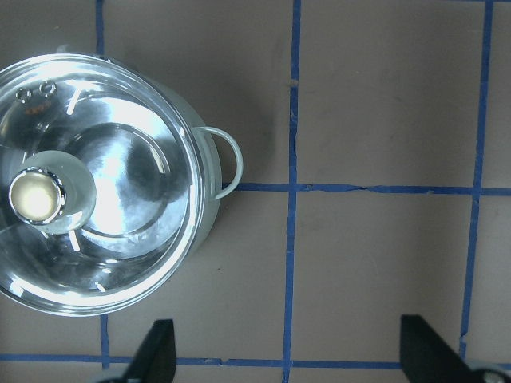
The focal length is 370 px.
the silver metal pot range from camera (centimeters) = 42.4
